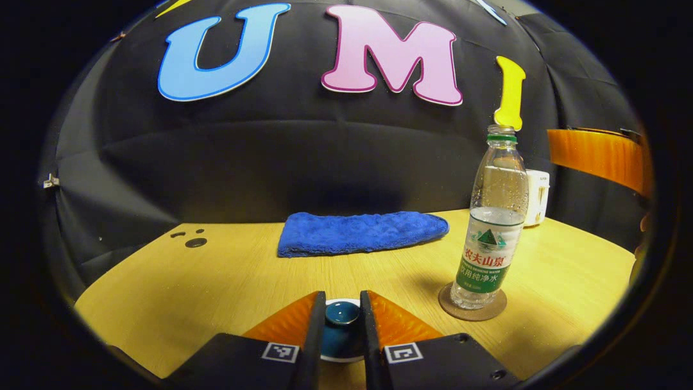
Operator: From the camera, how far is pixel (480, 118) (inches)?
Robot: 17.4 in
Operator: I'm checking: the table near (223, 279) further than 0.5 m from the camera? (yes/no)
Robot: no
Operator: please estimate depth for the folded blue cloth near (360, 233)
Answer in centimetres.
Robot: 39.7 cm
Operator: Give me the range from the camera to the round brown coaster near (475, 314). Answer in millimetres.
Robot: 154 mm
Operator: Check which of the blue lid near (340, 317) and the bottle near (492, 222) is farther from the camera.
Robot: the bottle
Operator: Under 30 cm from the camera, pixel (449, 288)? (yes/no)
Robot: yes
